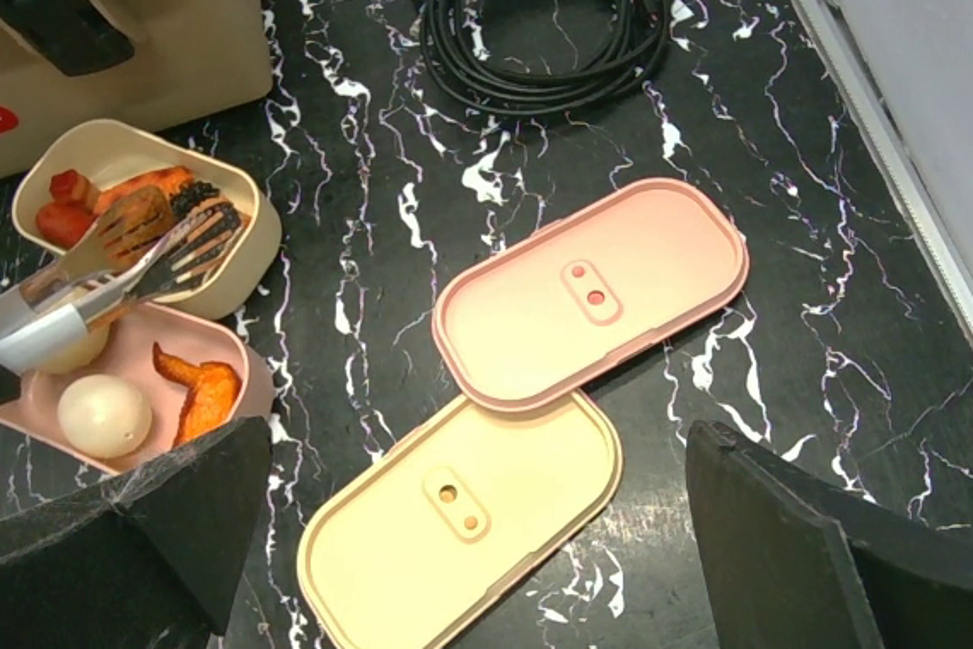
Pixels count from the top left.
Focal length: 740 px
**Question:** Is it accurate to tell a viewer of this photo that the pink lid sits on the right side of the white egg seen at <103, 409>?
1: yes
2: no
**Answer:** 1: yes

**Question:** Compared with the white egg seen at <103, 409>, is the pink lid the object that calls for a wider grip from the robot hand?
1: no
2: yes
**Answer:** 2: yes

**Question:** Counting pixel rows from the top of the image, which of the pink lid or the white egg seen at <103, 409> has the lower row index?
1: the white egg
2: the pink lid
**Answer:** 2: the pink lid

**Question:** If the picture were gradually cropped from its left side, which of the white egg seen at <103, 409> or the pink lid would survive longer?
1: the white egg
2: the pink lid
**Answer:** 2: the pink lid

**Question:** Which would need a smaller patch of clear table to be put down, the pink lid or the white egg seen at <103, 409>?
1: the white egg
2: the pink lid
**Answer:** 1: the white egg

